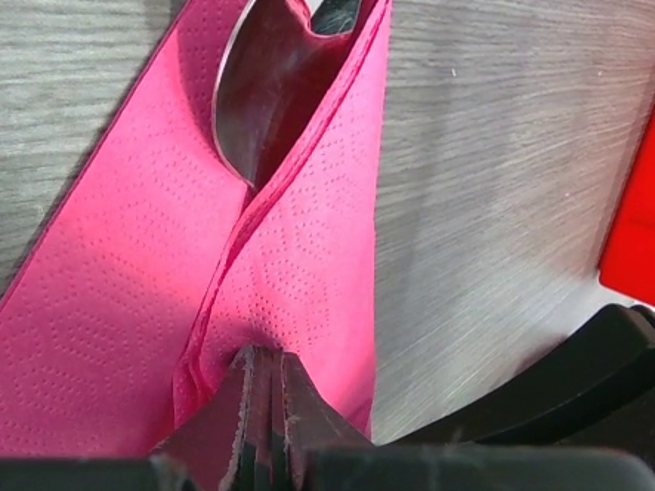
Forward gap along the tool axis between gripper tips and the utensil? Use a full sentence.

Measured along the approach axis, the fingertips are short of the utensil by 3.0cm.

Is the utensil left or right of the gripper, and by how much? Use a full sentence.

Lining my fingers up with the utensil takes a sideways move of 0.6cm to the right.

